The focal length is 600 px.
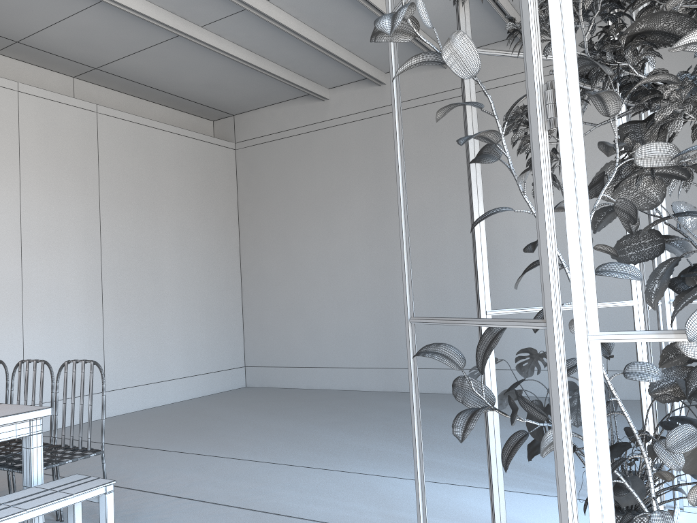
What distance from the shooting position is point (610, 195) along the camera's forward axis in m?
2.14

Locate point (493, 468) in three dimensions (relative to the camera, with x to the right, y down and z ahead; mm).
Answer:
(576, 822, 2403)

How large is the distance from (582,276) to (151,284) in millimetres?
7431

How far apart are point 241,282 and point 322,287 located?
1548 mm

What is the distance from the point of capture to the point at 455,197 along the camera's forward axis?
7.69 meters

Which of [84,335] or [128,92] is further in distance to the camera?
[128,92]

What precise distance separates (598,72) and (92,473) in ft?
14.9

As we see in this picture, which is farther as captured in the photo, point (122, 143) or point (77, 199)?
point (122, 143)

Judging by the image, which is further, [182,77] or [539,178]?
[182,77]

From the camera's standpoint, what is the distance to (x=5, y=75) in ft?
23.1

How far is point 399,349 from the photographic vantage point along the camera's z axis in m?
8.05

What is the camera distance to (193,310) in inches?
340

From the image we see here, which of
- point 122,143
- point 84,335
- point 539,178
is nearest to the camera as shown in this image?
point 539,178

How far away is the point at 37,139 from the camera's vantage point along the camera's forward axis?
6833 millimetres

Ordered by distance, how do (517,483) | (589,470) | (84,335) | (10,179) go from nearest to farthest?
(589,470)
(517,483)
(10,179)
(84,335)

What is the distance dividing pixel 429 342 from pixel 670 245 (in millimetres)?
5488

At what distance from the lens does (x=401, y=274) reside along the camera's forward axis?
8.06m

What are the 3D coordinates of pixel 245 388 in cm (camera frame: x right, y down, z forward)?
(-158, 194, 924)

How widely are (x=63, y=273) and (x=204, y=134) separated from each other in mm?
3672

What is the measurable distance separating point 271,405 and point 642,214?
4852 mm

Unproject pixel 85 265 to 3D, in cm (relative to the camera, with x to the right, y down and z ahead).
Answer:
(-315, 4, 722)

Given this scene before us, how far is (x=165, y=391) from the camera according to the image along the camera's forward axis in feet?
26.5

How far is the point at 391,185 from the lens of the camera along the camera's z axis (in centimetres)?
817
